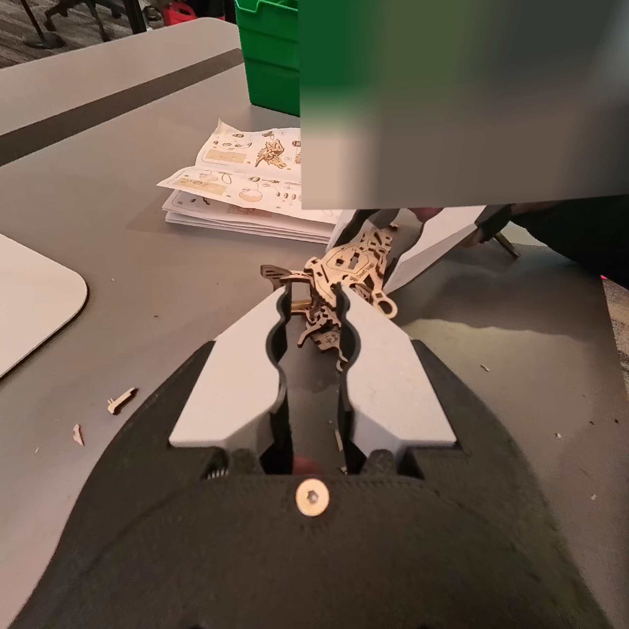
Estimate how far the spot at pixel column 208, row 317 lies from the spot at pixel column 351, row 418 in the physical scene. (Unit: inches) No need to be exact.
6 inches.
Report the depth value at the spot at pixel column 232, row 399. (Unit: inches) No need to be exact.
3 inches.
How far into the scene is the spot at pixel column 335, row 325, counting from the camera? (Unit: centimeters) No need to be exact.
17 centimeters.
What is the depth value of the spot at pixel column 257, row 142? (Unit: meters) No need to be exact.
0.31 meters.
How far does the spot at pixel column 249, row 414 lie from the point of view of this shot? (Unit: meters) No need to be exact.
0.07 meters.
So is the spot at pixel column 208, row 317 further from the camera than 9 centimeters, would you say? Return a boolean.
True
